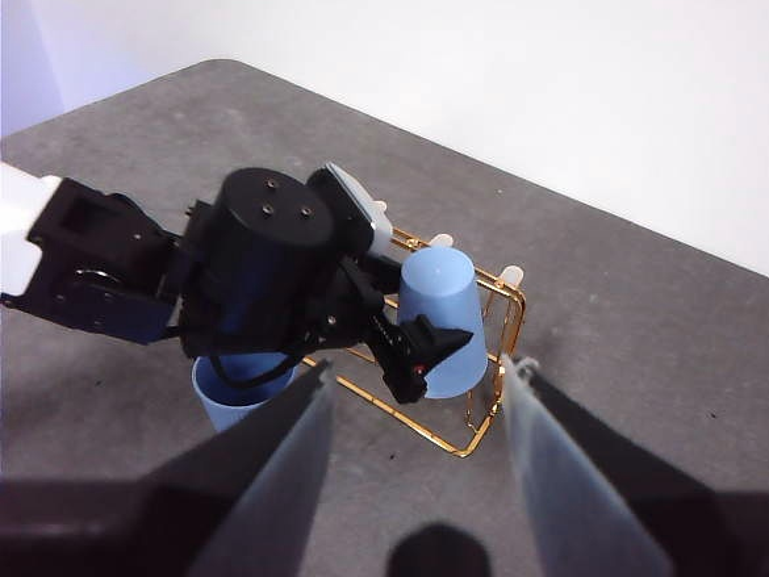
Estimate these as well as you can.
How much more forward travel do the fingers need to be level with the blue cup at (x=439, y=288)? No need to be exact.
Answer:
21 cm.
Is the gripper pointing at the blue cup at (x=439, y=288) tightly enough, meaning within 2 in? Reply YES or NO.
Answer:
NO.
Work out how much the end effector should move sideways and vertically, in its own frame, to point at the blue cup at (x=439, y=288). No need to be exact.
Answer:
1 cm to the right, 7 cm down.
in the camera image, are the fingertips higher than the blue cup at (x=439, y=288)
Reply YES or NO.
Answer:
NO.
